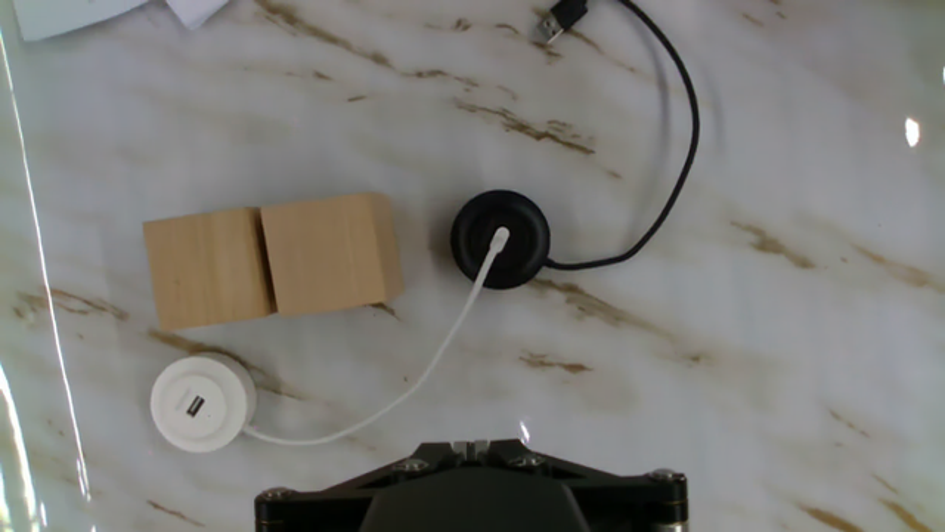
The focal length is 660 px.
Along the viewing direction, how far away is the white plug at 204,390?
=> The white plug at 204,390 sits about 16.4in away.
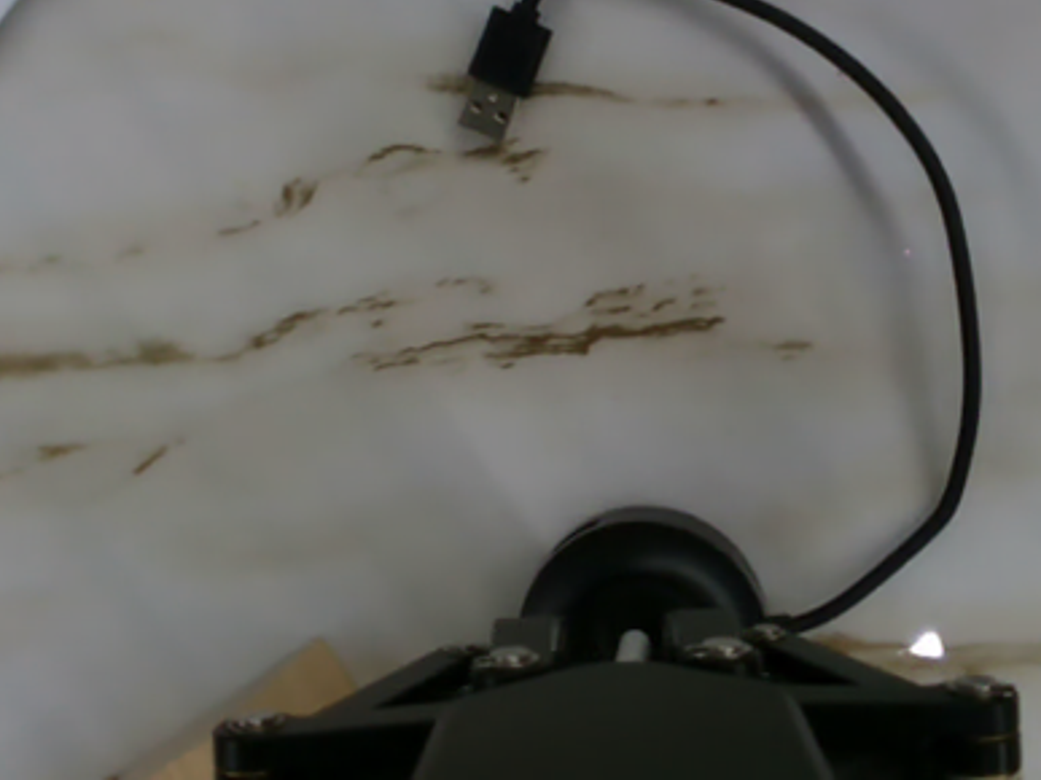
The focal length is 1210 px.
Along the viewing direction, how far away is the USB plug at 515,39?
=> The USB plug at 515,39 sits about 11.4in away.
